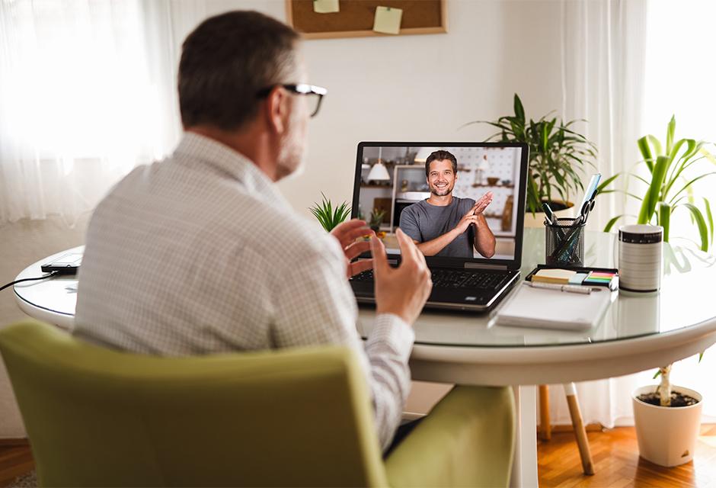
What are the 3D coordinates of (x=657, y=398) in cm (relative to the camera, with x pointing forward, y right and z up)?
(251, 103, -53)

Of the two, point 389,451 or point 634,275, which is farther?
point 634,275

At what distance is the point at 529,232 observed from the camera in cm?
210

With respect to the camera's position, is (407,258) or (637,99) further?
(637,99)

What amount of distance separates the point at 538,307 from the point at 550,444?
159 centimetres

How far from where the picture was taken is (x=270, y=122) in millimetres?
1065

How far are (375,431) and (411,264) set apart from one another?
0.32 metres

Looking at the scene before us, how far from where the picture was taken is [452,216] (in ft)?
5.36

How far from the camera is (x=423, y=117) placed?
2.90 metres

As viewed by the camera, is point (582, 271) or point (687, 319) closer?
point (687, 319)

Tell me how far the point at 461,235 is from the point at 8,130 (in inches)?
78.6

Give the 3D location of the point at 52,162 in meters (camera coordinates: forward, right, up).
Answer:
(2.84, -1.19, 0.32)

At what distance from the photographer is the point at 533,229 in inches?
83.4

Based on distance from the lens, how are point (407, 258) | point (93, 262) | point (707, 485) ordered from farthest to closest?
point (707, 485), point (407, 258), point (93, 262)

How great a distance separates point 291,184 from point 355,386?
7.48 ft

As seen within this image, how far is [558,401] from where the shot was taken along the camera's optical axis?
282cm

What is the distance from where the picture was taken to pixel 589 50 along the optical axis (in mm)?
2613

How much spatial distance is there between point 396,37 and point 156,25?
3.08 ft

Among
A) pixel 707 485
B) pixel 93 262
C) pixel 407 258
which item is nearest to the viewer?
pixel 93 262

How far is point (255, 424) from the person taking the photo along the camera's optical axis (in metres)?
0.82

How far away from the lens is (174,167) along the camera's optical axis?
1019mm

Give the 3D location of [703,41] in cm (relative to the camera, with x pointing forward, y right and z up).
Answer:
(256, 122, 71)

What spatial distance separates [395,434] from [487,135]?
5.83 ft
